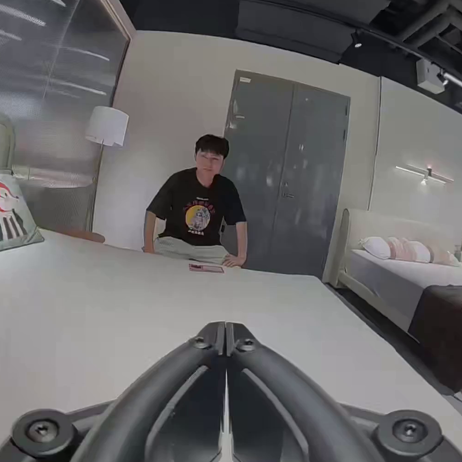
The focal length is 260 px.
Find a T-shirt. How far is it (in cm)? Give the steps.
Location: (191, 208)
Endpoints: (155, 196), (245, 220)
Span in the image = √((245 − 155)² + (220 − 196)²) = 93 px
Actual span ≈ 60.8 cm
Distance = focal length × actual span ÷ span in the image = 260 × 60.8 ÷ 93 = 170.0 cm
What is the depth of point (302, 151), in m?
2.889
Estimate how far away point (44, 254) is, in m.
0.921
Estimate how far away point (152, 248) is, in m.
1.520
